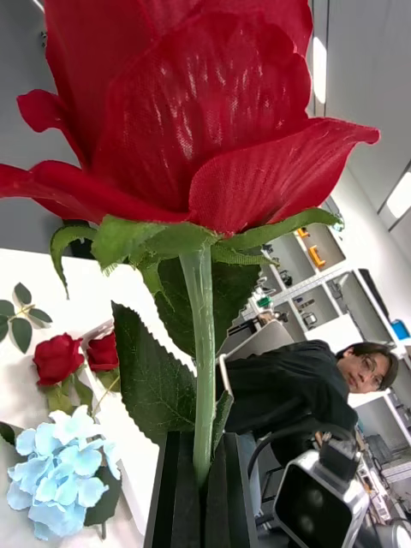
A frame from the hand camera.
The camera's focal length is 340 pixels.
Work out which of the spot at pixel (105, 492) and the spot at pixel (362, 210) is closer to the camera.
The spot at pixel (105, 492)

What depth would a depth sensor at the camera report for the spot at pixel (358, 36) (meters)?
About 3.74 m

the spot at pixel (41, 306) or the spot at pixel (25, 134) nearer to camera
The spot at pixel (41, 306)

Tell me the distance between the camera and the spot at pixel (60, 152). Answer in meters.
About 2.73 m

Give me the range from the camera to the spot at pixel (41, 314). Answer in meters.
About 0.59 m

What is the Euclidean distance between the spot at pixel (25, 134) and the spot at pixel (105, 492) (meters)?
About 2.59 m

